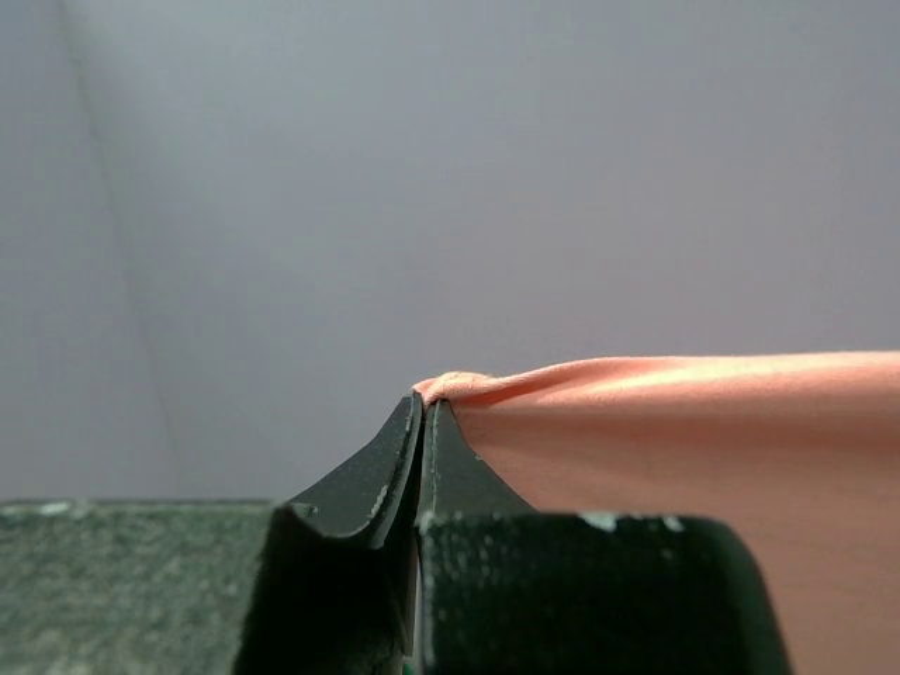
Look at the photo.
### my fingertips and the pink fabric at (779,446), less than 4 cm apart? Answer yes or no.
No

